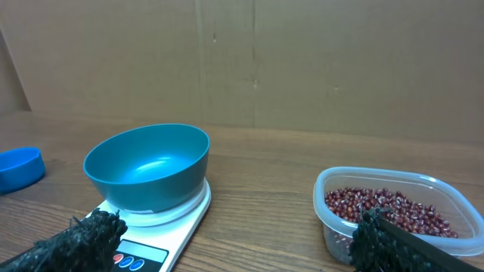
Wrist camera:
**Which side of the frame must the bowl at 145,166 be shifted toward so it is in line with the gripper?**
right

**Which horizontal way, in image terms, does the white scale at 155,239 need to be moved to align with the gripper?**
right

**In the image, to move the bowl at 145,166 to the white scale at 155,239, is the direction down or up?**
down

